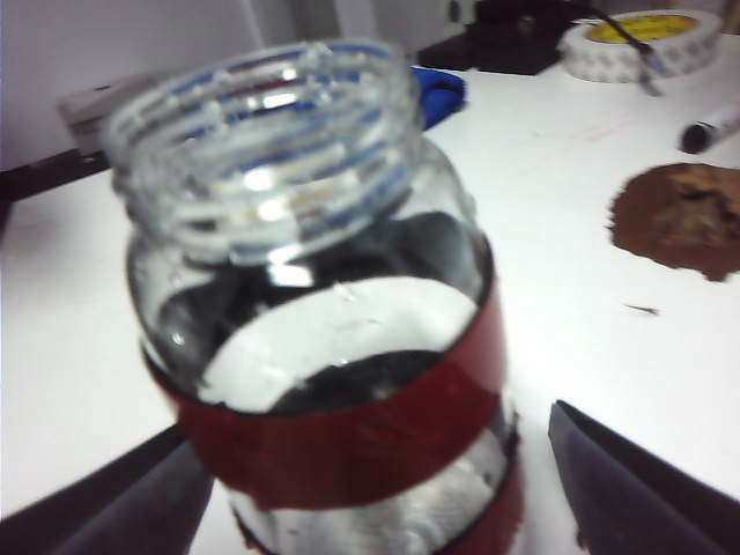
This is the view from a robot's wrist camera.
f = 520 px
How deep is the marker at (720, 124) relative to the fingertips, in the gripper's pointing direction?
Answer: The forward distance from the fingertips along the tool axis to the marker at (720, 124) is 9.6 inches.
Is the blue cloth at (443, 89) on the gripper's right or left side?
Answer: With the gripper as reference, the blue cloth at (443, 89) sits to the right.
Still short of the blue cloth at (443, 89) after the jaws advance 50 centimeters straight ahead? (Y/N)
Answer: N.
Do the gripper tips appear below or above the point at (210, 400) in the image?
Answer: The gripper tips appear below the point at (210, 400) in the image.
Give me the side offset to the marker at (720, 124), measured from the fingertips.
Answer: Lining my fingers up with the marker at (720, 124) takes a sideways move of 7.9 inches right.
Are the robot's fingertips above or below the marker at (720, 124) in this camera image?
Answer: The robot's fingertips appear below the marker at (720, 124) in the camera image.
